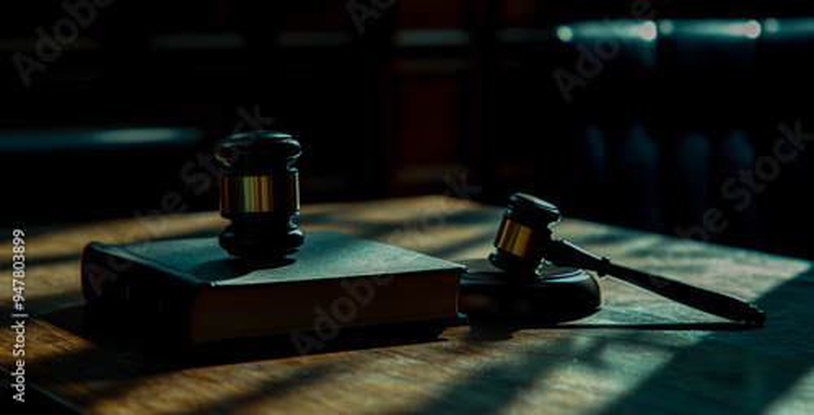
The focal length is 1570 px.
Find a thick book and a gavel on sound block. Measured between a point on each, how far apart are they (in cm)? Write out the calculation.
Thick book: pixel (271, 290), depth: about 107.7 cm
Gavel on sound block: pixel (541, 246), depth: about 118.9 cm
Difference across the image: about 19.7 cm
Depth difference = 118.9 - 107.7 = 11.2 cm
Straight-line distance = sqrt(difference across the image^2 + depth difference^2) = sqrt(19.7^2 + 11.2^2) = 22.7 cm
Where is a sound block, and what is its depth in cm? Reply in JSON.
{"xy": [528, 295], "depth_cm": 118.7}
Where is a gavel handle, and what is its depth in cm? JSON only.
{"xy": [656, 283], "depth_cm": 117.3}
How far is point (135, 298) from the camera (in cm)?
114.6
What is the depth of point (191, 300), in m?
1.059
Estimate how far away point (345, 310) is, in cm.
110.9
